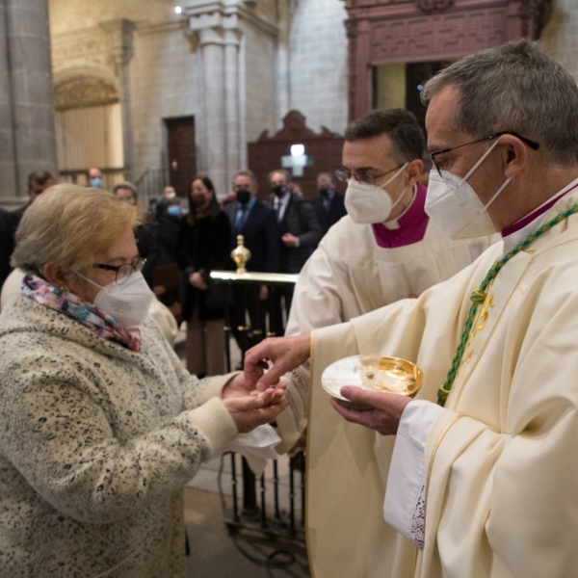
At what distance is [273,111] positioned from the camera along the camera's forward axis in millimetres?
12305

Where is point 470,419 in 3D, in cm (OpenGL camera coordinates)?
(38, -27, -116)

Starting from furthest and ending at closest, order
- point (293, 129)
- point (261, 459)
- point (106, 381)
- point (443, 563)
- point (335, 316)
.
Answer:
point (293, 129)
point (335, 316)
point (261, 459)
point (106, 381)
point (443, 563)

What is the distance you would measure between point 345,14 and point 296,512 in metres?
11.0

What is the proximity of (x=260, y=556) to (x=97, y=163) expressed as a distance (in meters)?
13.5

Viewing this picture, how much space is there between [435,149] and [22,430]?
113cm

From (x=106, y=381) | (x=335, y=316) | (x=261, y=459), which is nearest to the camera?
(x=106, y=381)

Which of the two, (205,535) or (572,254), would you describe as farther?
(205,535)

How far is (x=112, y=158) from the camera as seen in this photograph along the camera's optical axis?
46.5 feet

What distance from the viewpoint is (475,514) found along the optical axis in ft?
3.43

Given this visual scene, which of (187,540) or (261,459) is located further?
(187,540)

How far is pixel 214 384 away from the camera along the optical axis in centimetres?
187

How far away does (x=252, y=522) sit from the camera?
266 centimetres

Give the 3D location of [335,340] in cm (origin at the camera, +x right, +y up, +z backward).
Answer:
(15, -16, -175)

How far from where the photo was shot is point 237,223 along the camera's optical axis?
5098mm

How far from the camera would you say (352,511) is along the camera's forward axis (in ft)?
5.54

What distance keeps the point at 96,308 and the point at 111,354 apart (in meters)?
0.13

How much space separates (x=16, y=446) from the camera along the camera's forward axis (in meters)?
1.28

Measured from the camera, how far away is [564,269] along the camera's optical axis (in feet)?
3.60

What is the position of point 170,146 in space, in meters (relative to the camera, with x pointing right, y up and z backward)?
(-2.61, 3.12, -12.26)

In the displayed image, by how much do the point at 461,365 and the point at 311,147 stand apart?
992cm

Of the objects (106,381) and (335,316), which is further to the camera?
(335,316)

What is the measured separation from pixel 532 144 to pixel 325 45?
38.0 ft
